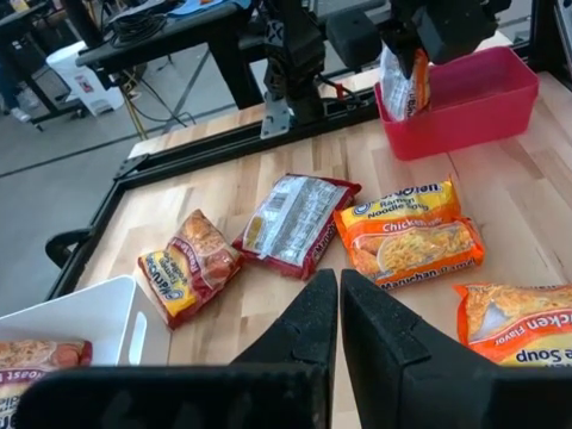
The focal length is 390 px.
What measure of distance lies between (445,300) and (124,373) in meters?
0.36

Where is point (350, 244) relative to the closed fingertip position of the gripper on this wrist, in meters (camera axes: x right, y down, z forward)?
(0.054, 0.012, 0.299)

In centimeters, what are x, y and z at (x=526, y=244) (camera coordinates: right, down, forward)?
(23.1, 2.9, 35.9)

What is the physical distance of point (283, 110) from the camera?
679 millimetres

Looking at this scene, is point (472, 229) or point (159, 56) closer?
point (472, 229)

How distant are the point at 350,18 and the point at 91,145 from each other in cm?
356.0

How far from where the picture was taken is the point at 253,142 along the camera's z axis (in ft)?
2.12

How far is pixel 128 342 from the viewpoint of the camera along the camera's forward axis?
1.144 feet

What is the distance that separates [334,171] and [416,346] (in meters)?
0.49

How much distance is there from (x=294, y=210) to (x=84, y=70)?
395.8 centimetres

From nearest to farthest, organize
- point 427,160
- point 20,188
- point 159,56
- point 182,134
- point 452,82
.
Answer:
point 427,160
point 452,82
point 182,134
point 159,56
point 20,188

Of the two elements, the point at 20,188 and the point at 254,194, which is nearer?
the point at 254,194

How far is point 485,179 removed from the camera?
43.7 cm

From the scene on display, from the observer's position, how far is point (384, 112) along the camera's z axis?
0.50 metres

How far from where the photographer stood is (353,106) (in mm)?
622

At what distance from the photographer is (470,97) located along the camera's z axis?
0.55 meters

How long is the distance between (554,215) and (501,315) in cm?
15.0

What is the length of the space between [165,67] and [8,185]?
1895mm

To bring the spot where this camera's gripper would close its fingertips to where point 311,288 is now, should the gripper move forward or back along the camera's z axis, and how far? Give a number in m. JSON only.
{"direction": "back", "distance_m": 0.019}

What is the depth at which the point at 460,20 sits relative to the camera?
1.079 feet

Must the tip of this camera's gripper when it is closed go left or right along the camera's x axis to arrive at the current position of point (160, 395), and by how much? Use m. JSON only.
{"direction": "left", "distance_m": 0.026}

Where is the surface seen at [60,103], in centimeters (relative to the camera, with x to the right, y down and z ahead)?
(-244.7, -120.9, 427.0)

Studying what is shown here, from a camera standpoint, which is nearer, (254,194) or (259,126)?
(254,194)

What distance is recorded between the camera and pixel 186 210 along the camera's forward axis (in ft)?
1.99

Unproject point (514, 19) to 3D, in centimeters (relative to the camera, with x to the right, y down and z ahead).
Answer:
(146.8, -125.5, 240.9)

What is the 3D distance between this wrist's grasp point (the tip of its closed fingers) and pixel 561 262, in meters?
0.32

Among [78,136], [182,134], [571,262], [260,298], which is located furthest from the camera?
[78,136]
